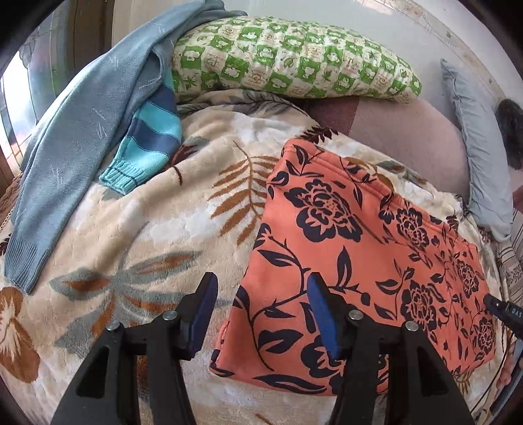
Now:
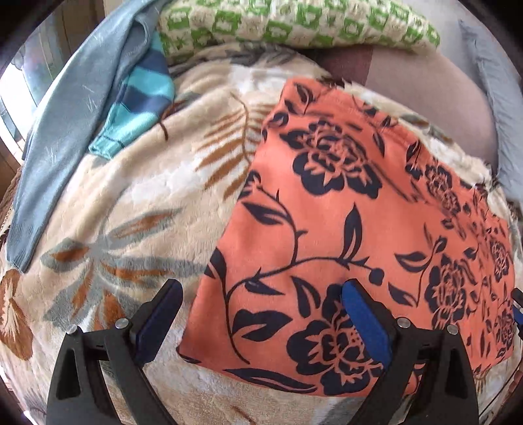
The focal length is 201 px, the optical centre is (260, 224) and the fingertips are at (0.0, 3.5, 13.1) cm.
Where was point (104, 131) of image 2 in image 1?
[115, 163]
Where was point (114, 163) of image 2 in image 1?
[130, 201]
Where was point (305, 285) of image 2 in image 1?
[310, 309]
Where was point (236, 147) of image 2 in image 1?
[244, 198]
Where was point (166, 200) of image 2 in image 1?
[187, 243]
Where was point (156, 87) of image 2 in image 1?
[166, 126]
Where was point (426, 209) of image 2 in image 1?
[396, 247]
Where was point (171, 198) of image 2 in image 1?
[191, 241]
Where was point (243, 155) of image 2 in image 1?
[250, 206]
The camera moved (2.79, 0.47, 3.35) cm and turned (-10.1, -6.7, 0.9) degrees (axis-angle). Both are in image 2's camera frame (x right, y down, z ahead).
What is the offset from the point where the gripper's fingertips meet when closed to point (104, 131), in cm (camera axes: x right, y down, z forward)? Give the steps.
Match in image 1: (115, 163)
Lens distortion: too large to triangulate
Depth by eye ~ 17.1 cm
Right of the camera ~ -19.3 cm
Down from the camera ~ -11.5 cm
From the fingertips = (right, down, depth) - fingertips = (-19.3, -11.5, 17.1) - (0.0, 3.5, 13.1) = (-19.3, -15.0, 4.0) cm
Is that point where the fingertips would close? no
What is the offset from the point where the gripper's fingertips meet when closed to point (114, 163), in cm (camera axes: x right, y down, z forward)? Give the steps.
Match in image 1: (130, 201)
Lens distortion: too large to triangulate
Depth by eye ~ 14.9 cm
Right of the camera ~ -14.1 cm
Down from the camera ~ -5.9 cm
From the fingertips = (right, down, depth) - fingertips = (-14.1, -5.9, 14.9) - (0.0, 3.5, 13.1) = (-14.1, -9.4, 1.8) cm
Is that point where the fingertips would close? no
